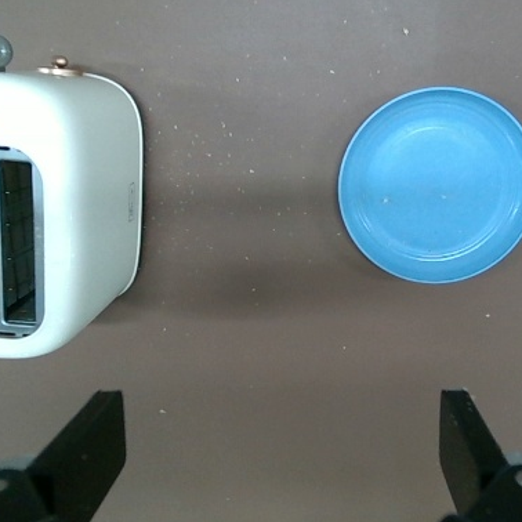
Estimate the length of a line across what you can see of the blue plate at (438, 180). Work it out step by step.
Physical size ≈ 19.8 cm
Edge pixels: (438, 87), (438, 282)
Size in pixels = 282 - 87 = 195 px
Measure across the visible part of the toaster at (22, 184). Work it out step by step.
Physical size ≈ 21.8 cm
Edge pixels: (22, 72), (22, 356)
Size in pixels = 356 - 72 = 284 px
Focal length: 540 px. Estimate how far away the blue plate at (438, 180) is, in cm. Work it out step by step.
Distance from the camera = focal length · physical size / size in pixels = 540 · 19.8 / 195 = 54.8 cm
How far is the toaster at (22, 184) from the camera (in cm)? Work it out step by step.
Distance from the camera = focal length · physical size / size in pixels = 540 · 21.8 / 284 = 41.5 cm
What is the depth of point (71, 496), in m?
0.118
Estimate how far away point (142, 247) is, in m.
0.566
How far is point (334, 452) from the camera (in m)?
0.617
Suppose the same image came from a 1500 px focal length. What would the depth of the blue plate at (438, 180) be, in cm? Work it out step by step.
Distance from the camera = focal length · physical size / size in pixels = 1500 · 19.8 / 195 = 152.3 cm
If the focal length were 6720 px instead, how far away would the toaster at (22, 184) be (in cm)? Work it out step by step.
Distance from the camera = focal length · physical size / size in pixels = 6720 · 21.8 / 284 = 515.8 cm
